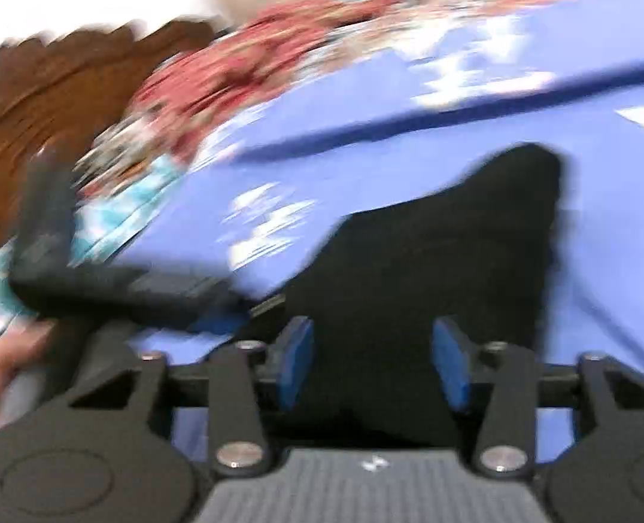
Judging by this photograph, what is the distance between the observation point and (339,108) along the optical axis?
0.723 m

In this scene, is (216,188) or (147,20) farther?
(147,20)

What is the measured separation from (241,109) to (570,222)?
855 millimetres

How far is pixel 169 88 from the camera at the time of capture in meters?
1.105

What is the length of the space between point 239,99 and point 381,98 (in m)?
0.504

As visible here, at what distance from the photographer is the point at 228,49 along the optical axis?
3.528 feet

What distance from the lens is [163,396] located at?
80 mm

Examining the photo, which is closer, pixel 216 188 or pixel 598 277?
pixel 598 277

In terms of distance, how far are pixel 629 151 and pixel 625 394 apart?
381 mm

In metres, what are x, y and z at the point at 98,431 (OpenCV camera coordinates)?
(-0.036, 0.027, 0.061)

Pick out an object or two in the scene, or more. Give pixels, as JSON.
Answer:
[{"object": "pants", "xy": [430, 267]}]

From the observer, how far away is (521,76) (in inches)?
20.03

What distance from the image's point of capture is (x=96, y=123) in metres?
1.152

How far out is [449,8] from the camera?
2.245 ft

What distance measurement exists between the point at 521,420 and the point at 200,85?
1.129m

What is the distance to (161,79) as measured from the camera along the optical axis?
1.170 metres

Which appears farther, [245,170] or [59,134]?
[59,134]

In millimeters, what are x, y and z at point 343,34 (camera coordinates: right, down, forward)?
(39, -492, 884)
